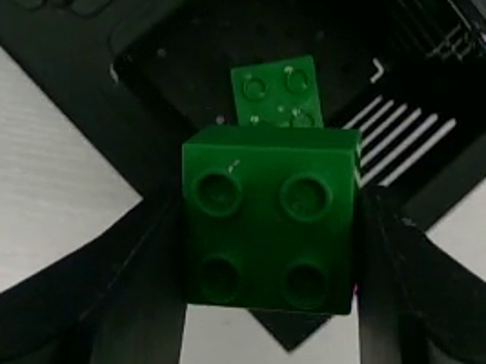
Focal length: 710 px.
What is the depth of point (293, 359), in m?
0.324
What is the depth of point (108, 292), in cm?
8.8
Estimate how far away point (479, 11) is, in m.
0.183
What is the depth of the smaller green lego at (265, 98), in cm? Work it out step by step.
Actual size ~ 3.0 cm
Endpoints: (236, 103), (317, 91)
Size in pixels = sqrt((317 - 236)**2 + (103 - 91)**2) = 82 px
Distance = focal length * actual size / size in pixels = 710 * 3.0 / 82 = 26.0 cm
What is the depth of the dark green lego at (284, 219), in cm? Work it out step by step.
Actual size ~ 3.0 cm
Endpoints: (187, 216), (351, 222)
Size in pixels = sqrt((351 - 187)**2 + (222 - 216)**2) = 164 px
Distance = focal length * actual size / size in pixels = 710 * 3.0 / 164 = 13.0 cm
